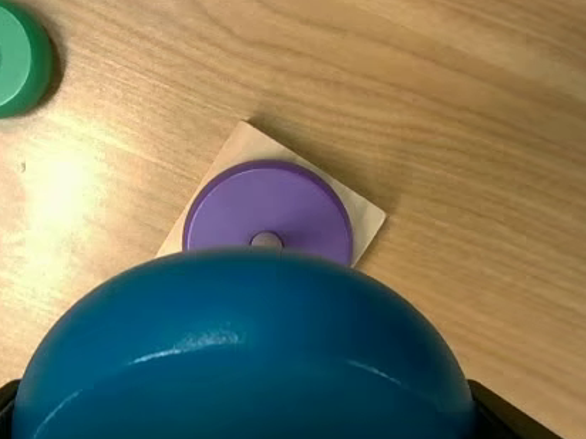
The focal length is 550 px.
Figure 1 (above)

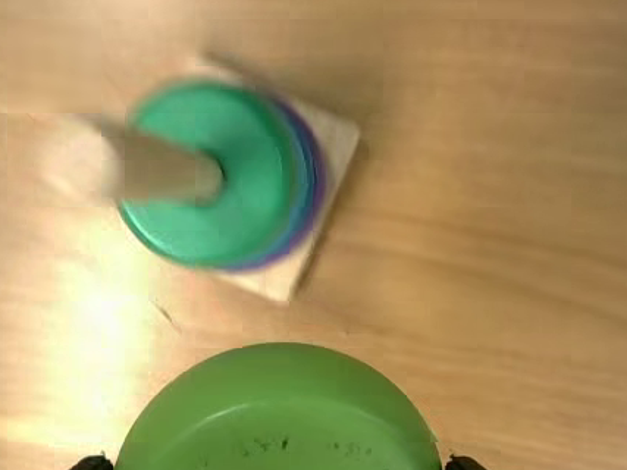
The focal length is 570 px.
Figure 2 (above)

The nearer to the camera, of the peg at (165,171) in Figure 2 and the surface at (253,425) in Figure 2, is the surface at (253,425) in Figure 2.
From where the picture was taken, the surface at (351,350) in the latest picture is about 0.279 m away.
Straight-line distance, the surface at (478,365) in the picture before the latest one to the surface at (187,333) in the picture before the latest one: 0.268 m.
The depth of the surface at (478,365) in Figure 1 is 0.300 m.
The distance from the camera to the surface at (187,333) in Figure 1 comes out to 0.063 m.
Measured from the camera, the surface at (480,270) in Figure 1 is 0.291 m away.
